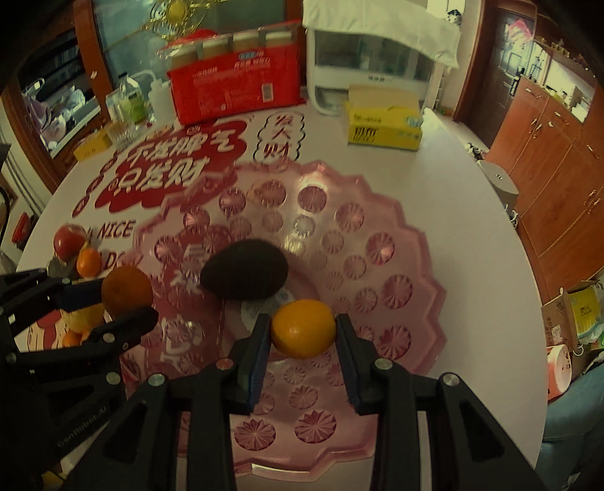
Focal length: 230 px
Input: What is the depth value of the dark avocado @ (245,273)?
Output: around 18.2 centimeters
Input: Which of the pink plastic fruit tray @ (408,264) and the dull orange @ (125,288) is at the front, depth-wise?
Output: the dull orange
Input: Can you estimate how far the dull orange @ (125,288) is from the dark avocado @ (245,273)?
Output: around 9.5 centimeters
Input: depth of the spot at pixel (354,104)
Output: around 32.4 centimeters
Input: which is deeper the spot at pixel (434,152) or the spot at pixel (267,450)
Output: the spot at pixel (434,152)
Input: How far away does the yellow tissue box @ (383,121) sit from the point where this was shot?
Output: around 31.3 centimeters
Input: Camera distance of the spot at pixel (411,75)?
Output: around 30.4 centimeters
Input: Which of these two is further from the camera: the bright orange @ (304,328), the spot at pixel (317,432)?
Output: the spot at pixel (317,432)
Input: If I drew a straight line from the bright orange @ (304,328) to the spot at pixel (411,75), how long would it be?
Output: around 48.8 centimeters
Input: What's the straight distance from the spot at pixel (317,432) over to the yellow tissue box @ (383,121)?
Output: around 41.1 centimeters
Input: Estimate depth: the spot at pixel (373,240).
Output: around 20.3 centimeters
